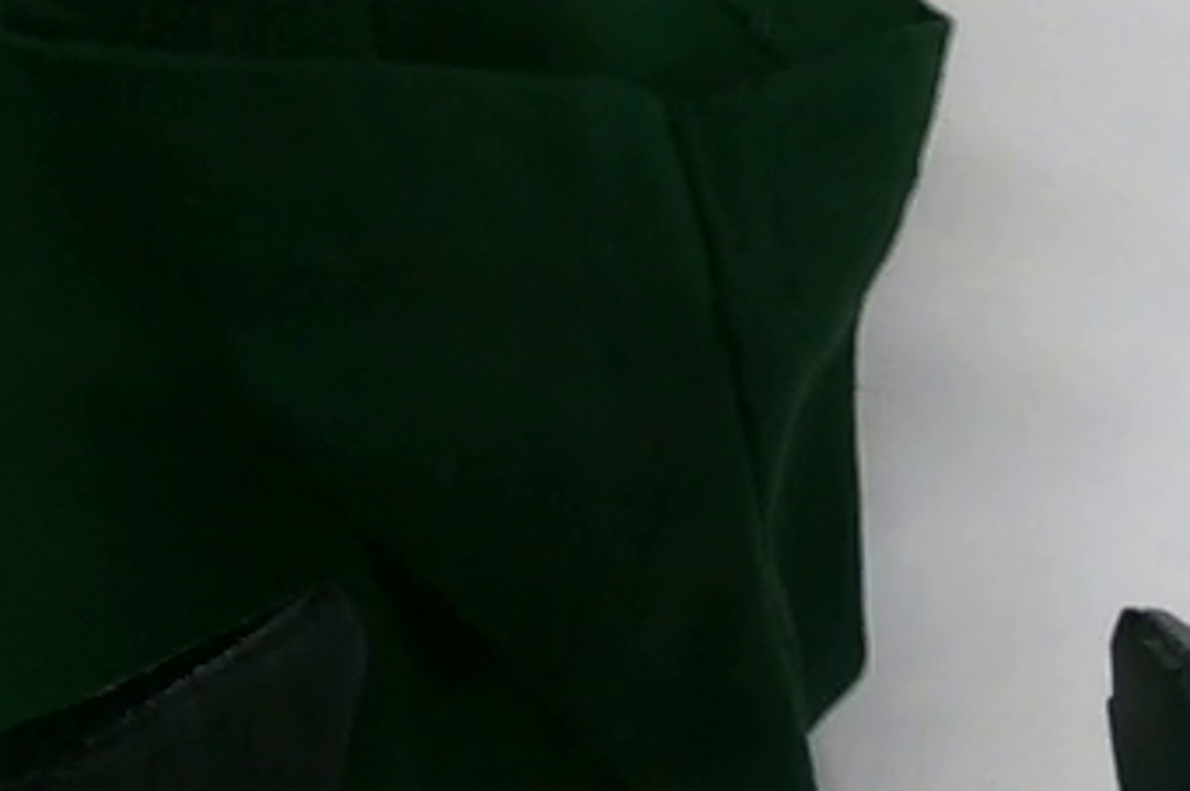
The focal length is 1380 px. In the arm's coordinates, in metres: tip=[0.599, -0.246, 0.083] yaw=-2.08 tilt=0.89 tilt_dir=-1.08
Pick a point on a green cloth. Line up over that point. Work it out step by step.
Green cloth: pixel (295, 117)
Going straight down, the gripper lands at: (560, 550)
Error right in the image ≈ -0.032 m
Error up in the image ≈ 0.055 m
Image right, in the arm's axes = (cos(yaw), sin(yaw)) = (cos(-2.08), sin(-2.08)) = (-0.487, -0.873)
Image up, in the arm's axes = (-sin(yaw), cos(yaw)) = (0.873, -0.487)
Move = error right × image right + error up × image up = -0.032 × (-0.487, -0.873) + 0.055 × (0.873, -0.487) = (0.064, 0.001) m
Goal = tip + move = (0.599, -0.246) + (0.064, 0.001) = (0.663, -0.245) m
Length of the move = √(0.064² + 0.001²) = 0.064 m
Lined up already (within 0.02 m)? 0.064 ≥ 0.02, so no
